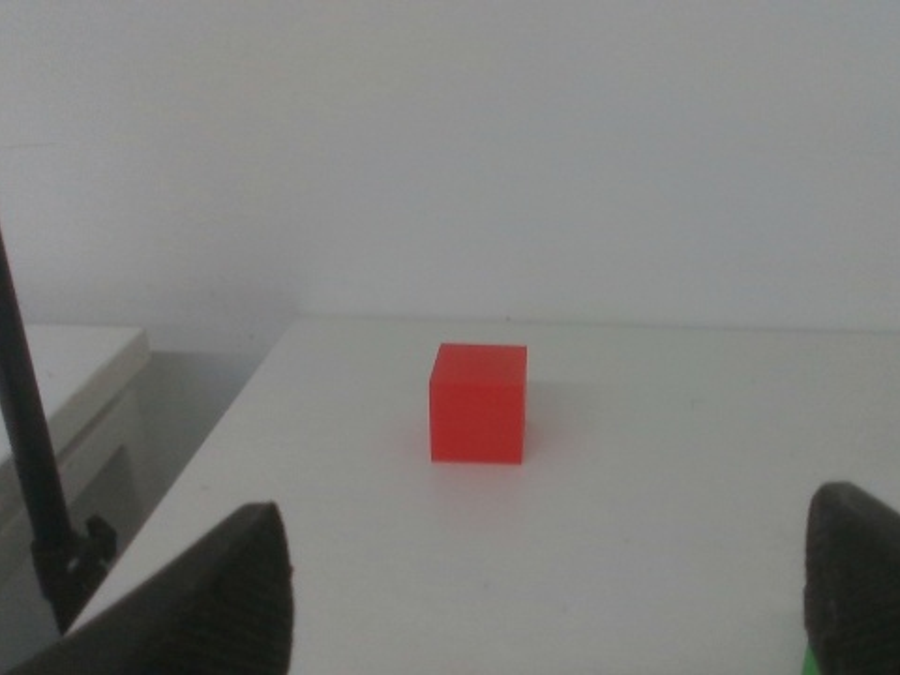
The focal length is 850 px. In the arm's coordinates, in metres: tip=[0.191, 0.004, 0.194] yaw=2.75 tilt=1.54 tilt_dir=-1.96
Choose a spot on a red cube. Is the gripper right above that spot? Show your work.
Red cube: at (477, 383)
Spot straight below the gripper: below the image
Gap right in the image ≈ -0.028 m
Gap up in the image ≈ 0.299 m
Image right, in the arm's axes = (cos(yaw), sin(yaw)) = (cos(2.75), sin(2.75)) = (-0.924, 0.382)
Image up, in the arm's axes = (-sin(yaw), cos(yaw)) = (-0.382, -0.924)
Move = gap right * image right + gap up * image up = -0.028 * (-0.924, 0.382) + 0.299 * (-0.382, -0.924) = (-0.088, -0.287) m
New position = tip + move = (0.191, 0.004) + (-0.088, -0.287) = (0.103, -0.283) m
Distance to move = sqrt((-0.088)^2 + (-0.287)^2) = 0.300 m
Lined up (within 0.02 m)? 0.300 >= 0.02, so no
